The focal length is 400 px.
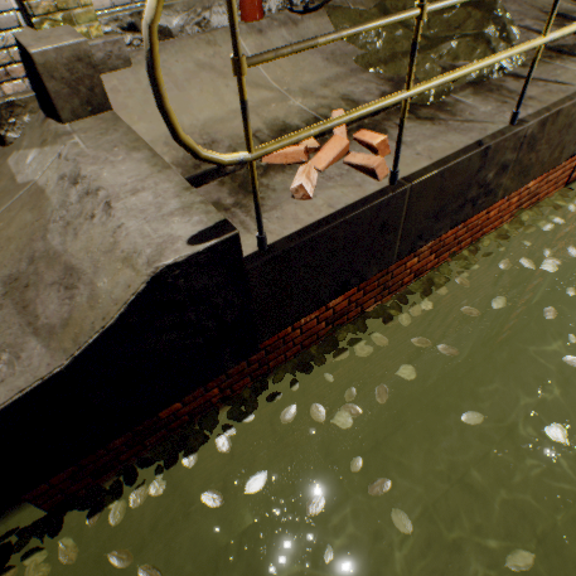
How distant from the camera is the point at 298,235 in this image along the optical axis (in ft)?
7.62

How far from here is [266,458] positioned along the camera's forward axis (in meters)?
4.08

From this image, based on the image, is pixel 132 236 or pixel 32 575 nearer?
pixel 132 236

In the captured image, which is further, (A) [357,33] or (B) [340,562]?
(B) [340,562]

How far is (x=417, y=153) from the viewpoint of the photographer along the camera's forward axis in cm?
287

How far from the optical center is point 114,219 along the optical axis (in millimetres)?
2074

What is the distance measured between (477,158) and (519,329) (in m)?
5.22

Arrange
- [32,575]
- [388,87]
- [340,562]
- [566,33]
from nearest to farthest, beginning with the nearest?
[32,575]
[566,33]
[388,87]
[340,562]

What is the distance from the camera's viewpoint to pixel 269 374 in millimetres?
3073

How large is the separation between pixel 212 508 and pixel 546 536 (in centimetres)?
490

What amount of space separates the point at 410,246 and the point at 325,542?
14.2 ft

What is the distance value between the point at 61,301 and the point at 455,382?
608cm

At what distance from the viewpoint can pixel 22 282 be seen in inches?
85.7

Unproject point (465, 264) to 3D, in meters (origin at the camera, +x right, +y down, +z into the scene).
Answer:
(1.67, -0.22, 3.79)

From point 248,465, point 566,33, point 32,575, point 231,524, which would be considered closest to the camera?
point 32,575

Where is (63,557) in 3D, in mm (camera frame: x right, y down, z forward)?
(-1311, 1581, 2304)

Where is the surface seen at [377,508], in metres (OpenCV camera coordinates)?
(1.26, 3.11, 5.53)

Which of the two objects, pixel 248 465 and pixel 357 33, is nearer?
pixel 357 33

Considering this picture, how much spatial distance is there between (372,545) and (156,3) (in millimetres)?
6098

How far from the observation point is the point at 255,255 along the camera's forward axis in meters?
2.22

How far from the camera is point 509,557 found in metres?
2.18

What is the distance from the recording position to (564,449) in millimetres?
6241

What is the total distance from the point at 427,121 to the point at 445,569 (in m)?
5.58
